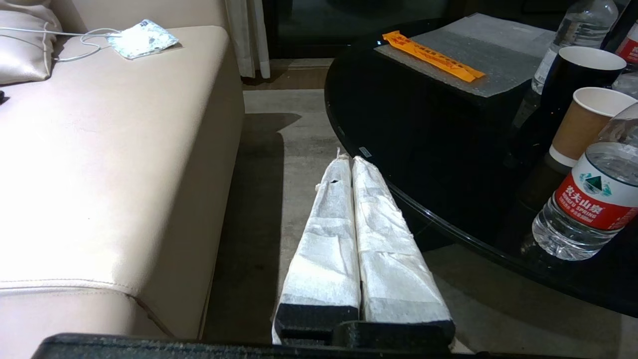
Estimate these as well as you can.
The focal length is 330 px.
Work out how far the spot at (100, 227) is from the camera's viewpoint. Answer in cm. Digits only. 40.4
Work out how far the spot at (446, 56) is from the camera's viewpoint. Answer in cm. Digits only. 73.4
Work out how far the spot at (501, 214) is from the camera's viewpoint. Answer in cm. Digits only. 41.1
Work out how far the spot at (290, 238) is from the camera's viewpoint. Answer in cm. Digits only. 91.0
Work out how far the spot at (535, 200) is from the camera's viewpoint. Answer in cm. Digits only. 43.1
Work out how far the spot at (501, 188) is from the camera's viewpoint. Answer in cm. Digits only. 44.6
